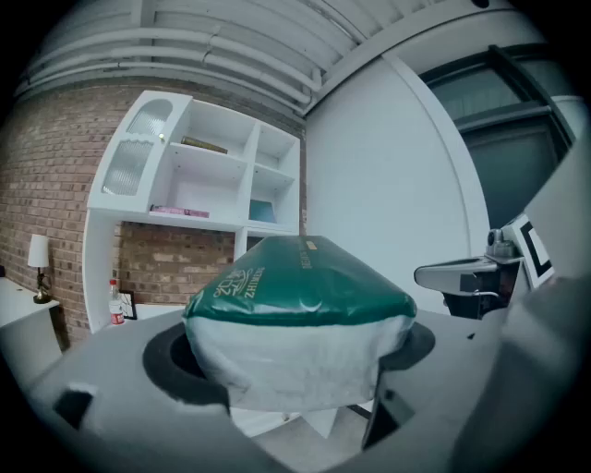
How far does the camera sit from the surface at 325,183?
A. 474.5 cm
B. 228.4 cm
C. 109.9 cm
C. 109.9 cm
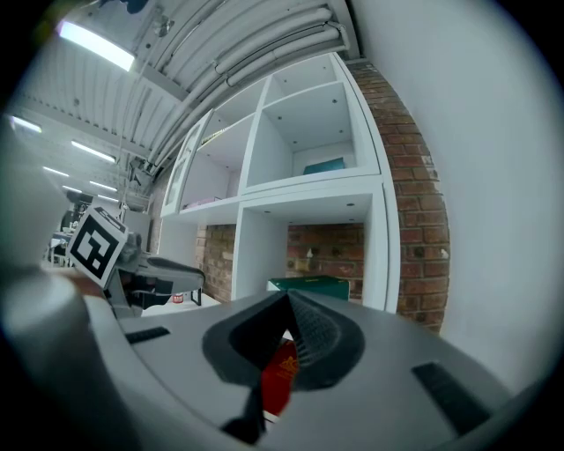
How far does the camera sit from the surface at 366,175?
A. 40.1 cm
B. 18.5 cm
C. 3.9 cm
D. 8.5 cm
B. 18.5 cm
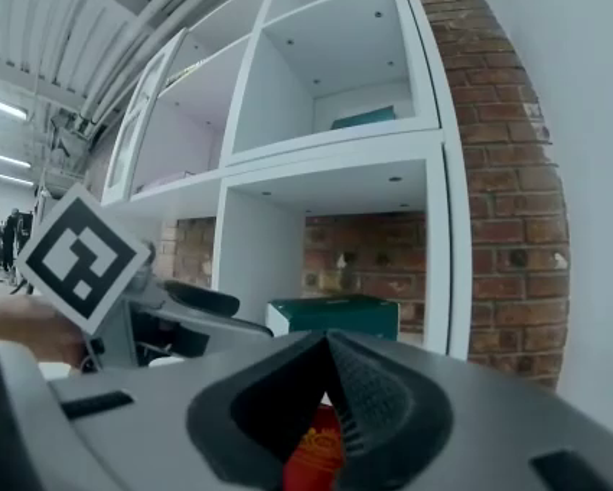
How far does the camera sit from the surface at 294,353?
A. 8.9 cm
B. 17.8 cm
A. 8.9 cm
